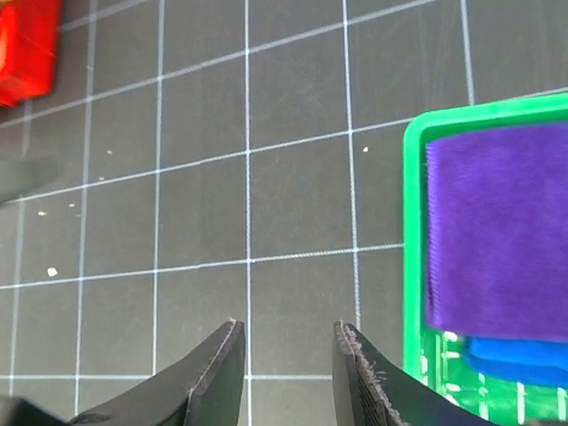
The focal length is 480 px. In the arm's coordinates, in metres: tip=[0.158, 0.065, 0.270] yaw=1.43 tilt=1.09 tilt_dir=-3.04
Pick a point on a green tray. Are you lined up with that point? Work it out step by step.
Green tray: pixel (506, 403)
Spot straight below the gripper: (409, 347)
Offset right in the picture ≈ 0.058 m
Offset up in the picture ≈ -0.041 m
Picture right, in the arm's axes = (cos(yaw), sin(yaw)) = (cos(1.43), sin(1.43)) = (0.140, 0.990)
Picture up, in the arm's axes = (-sin(yaw), cos(yaw)) = (-0.990, 0.140)
Move = offset right * picture right + offset up * picture up = 0.058 * (0.140, 0.990) + (-0.041) * (-0.990, 0.140) = (0.049, 0.052) m
New position = tip + move = (0.158, 0.065) + (0.049, 0.052) = (0.207, 0.117) m
Distance to move = sqrt(0.049^2 + 0.052^2) = 0.071 m
Lined up (within 0.02 m)? 0.071 >= 0.02, so no
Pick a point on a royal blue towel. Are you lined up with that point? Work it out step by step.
Royal blue towel: pixel (530, 363)
Spot straight below the gripper: (409, 347)
Offset right in the picture ≈ 0.076 m
Offset up in the picture ≈ -0.011 m
Picture right, in the arm's axes = (cos(yaw), sin(yaw)) = (cos(1.43), sin(1.43)) = (0.140, 0.990)
Picture up, in the arm's axes = (-sin(yaw), cos(yaw)) = (-0.990, 0.140)
Move = offset right * picture right + offset up * picture up = 0.076 * (0.140, 0.990) + (-0.011) * (-0.990, 0.140) = (0.022, 0.074) m
New position = tip + move = (0.158, 0.065) + (0.022, 0.074) = (0.180, 0.139) m
Distance to move = sqrt(0.022^2 + 0.074^2) = 0.077 m
Lined up (within 0.02 m)? 0.077 >= 0.02, so no
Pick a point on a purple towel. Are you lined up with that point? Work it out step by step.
Purple towel: pixel (557, 217)
Spot straight below the gripper: (409, 347)
Offset right in the picture ≈ 0.097 m
Offset up in the picture ≈ 0.082 m
Picture right, in the arm's axes = (cos(yaw), sin(yaw)) = (cos(1.43), sin(1.43)) = (0.140, 0.990)
Picture up, in the arm's axes = (-sin(yaw), cos(yaw)) = (-0.990, 0.140)
Move = offset right * picture right + offset up * picture up = 0.097 * (0.140, 0.990) + 0.082 * (-0.990, 0.140) = (-0.068, 0.108) m
New position = tip + move = (0.158, 0.065) + (-0.068, 0.108) = (0.090, 0.173) m
Distance to move = sqrt((-0.068)^2 + 0.108^2) = 0.128 m
Lined up (within 0.02 m)? 0.128 >= 0.02, so no
